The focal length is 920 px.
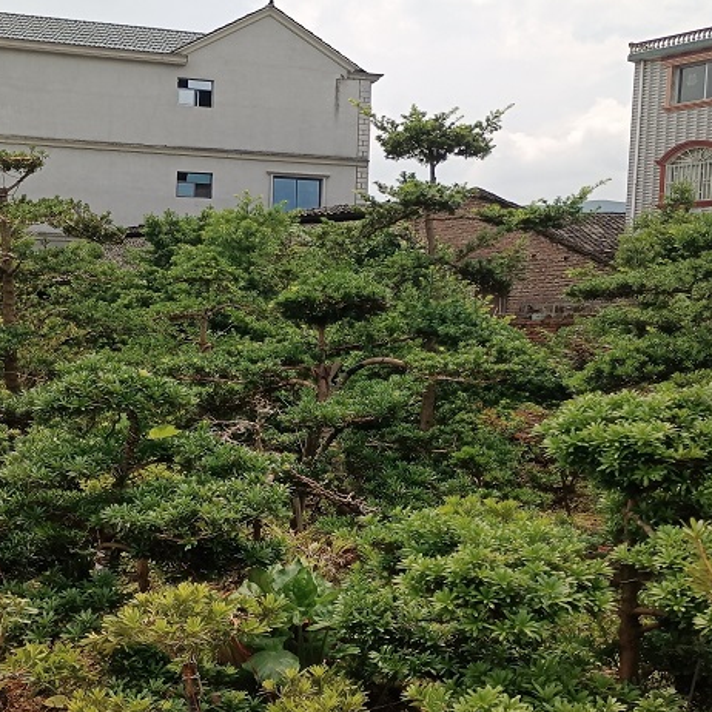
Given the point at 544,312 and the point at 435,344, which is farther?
the point at 544,312

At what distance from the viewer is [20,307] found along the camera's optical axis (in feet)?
27.0

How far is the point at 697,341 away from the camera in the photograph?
7.84 metres

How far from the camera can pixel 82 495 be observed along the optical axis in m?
4.00

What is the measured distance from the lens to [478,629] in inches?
107

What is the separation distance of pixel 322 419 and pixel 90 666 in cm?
256

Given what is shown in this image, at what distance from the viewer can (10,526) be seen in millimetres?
4394

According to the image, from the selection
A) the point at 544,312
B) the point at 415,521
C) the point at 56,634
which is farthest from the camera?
the point at 544,312

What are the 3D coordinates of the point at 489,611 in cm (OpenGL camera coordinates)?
(40, -77, -277)

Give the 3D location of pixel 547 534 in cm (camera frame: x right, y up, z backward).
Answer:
(64, -60, -309)

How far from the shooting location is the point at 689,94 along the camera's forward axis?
21454 millimetres

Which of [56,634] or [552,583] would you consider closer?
[552,583]

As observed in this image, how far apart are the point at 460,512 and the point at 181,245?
7930mm

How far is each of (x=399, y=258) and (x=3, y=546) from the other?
4724 millimetres

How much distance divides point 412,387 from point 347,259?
8.80 feet

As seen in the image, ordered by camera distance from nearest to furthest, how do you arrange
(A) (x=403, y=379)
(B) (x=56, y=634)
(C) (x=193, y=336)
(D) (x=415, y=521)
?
(D) (x=415, y=521), (B) (x=56, y=634), (A) (x=403, y=379), (C) (x=193, y=336)

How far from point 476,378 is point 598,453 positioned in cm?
320

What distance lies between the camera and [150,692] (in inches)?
130

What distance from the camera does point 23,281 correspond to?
8087 mm

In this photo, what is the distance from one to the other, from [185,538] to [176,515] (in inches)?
4.9

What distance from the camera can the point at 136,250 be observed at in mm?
12116

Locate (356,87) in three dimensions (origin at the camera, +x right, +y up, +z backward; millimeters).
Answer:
(6, 6911, -23693)

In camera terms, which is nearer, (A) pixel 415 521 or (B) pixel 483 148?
(A) pixel 415 521
